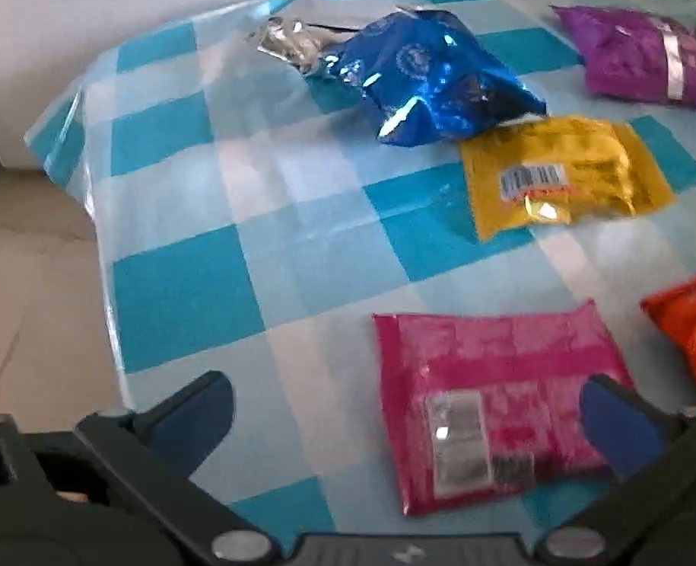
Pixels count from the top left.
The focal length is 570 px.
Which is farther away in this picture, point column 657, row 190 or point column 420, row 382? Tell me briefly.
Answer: point column 657, row 190
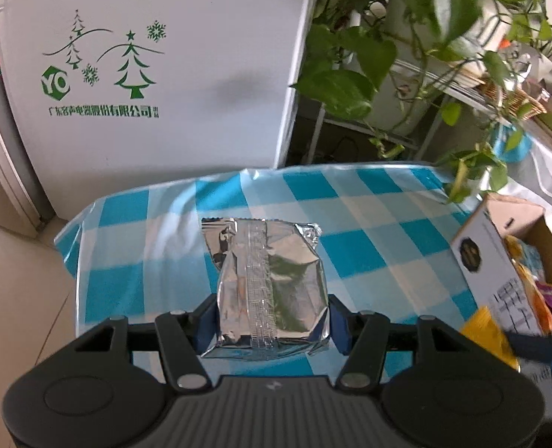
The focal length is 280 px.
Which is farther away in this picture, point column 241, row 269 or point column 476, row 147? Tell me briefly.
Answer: point column 476, row 147
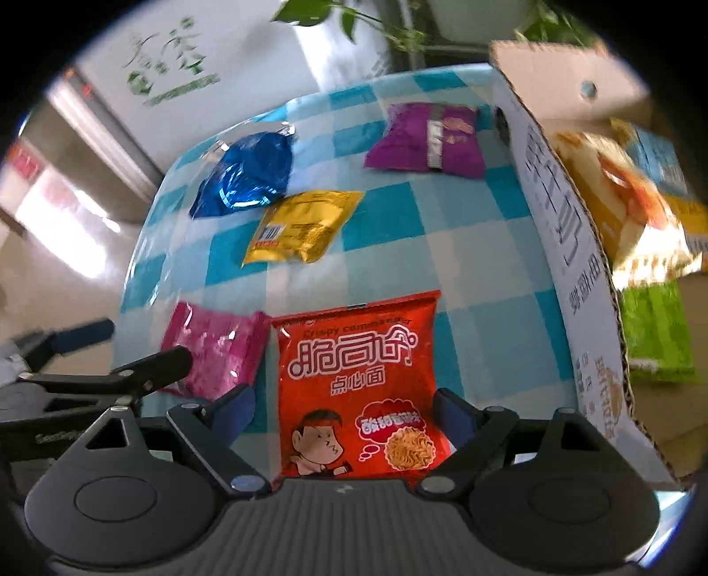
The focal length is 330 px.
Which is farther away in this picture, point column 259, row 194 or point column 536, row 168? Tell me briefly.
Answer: point column 259, row 194
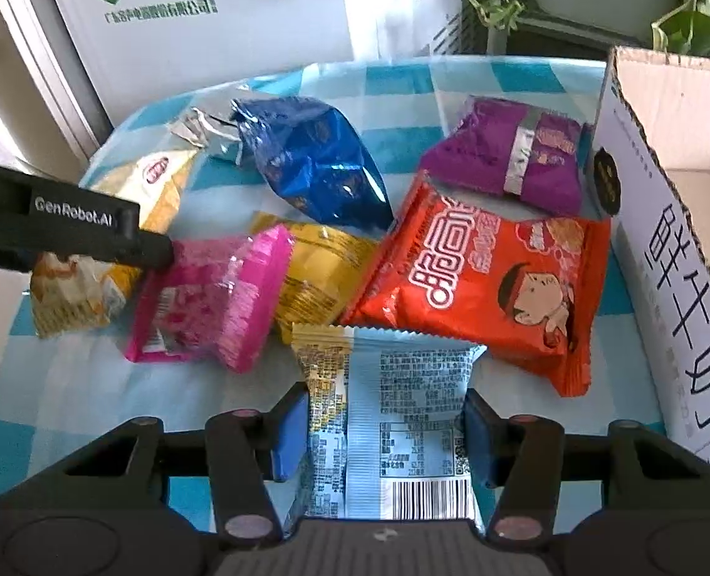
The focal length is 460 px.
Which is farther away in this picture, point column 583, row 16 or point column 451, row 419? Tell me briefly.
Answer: point column 583, row 16
